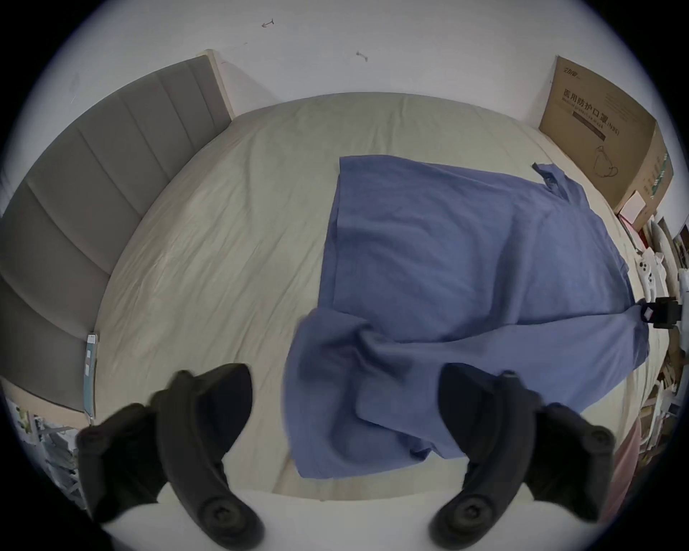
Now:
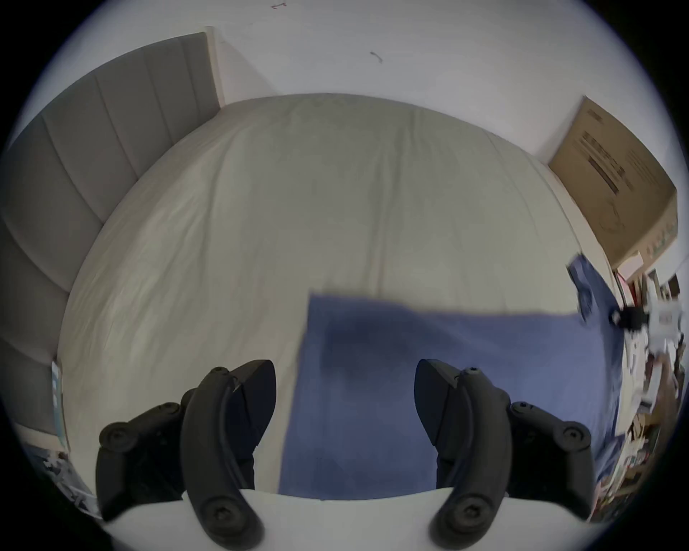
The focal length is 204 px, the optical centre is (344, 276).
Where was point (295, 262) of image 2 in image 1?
[318, 197]
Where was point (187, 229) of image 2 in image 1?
[230, 195]
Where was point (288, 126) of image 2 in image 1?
[298, 123]
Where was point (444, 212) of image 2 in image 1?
[428, 161]
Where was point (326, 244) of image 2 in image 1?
[339, 185]
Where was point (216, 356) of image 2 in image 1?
[261, 260]
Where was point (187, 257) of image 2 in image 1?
[233, 210]
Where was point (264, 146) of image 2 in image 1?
[281, 138]
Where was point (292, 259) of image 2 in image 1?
[316, 196]
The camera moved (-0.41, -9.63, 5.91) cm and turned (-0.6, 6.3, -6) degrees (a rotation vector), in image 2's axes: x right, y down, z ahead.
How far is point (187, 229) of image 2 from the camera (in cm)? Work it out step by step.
Same point in image 1: (230, 195)
Lens distortion: too large to triangulate
Depth ≈ 20.1 cm
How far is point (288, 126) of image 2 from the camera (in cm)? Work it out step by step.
Same point in image 1: (298, 123)
Lens distortion: too large to triangulate
Depth ≈ 34.7 cm
